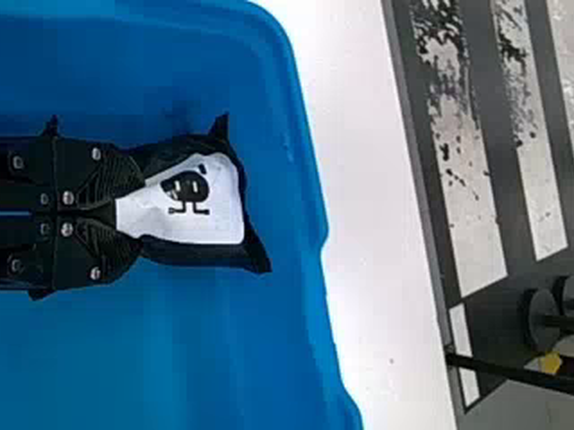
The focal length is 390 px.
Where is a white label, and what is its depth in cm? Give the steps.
Location: (185, 210)
Opposite edges: (180, 163), (180, 242)
Size in pixels = 242 - 163 = 79 px
True size ≈ 4.1 cm
Depth = focal length · true size / size in pixels = 390 · 4.1 / 79 = 20.2 cm
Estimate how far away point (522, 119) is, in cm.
213.2
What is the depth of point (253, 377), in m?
0.226
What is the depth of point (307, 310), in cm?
19.2
